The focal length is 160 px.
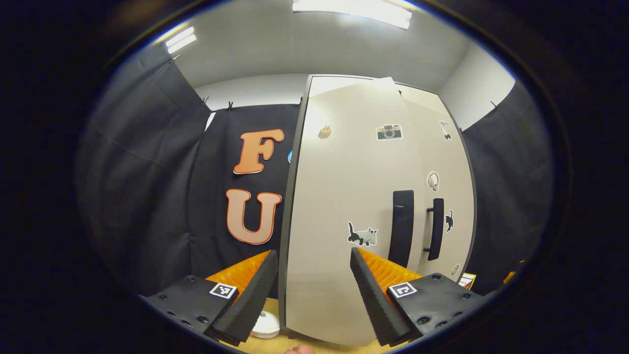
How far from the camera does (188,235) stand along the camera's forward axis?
2.039 ft

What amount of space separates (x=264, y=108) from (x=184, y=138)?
0.62 metres

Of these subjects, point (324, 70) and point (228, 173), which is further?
point (324, 70)

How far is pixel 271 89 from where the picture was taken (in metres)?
1.24

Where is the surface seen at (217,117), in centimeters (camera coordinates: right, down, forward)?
(-75.0, -55.7, 97.0)

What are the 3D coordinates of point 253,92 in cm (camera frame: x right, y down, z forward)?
(-56.8, -93.7, 119.3)

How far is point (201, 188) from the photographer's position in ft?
2.49

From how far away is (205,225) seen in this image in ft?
2.36

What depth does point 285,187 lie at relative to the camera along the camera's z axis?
825 millimetres

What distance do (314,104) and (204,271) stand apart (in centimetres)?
110.7

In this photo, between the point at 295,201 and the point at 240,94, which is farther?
the point at 240,94

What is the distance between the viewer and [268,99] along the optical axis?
3.840 feet

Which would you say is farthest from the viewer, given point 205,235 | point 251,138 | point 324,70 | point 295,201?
point 324,70

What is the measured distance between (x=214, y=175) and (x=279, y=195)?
454 millimetres

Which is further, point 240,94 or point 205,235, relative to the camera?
point 240,94

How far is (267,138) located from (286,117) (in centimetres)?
21.8

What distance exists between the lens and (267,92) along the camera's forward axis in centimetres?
120.8

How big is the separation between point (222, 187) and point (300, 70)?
5.737 ft

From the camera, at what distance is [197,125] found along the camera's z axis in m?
0.80

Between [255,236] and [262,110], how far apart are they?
948mm

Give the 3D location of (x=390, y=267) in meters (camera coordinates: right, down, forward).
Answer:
(0.062, 0.080, 0.098)

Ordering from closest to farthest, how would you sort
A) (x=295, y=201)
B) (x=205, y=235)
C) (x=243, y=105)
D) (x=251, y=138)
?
1. (x=295, y=201)
2. (x=205, y=235)
3. (x=251, y=138)
4. (x=243, y=105)

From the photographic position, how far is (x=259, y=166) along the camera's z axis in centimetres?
86.2
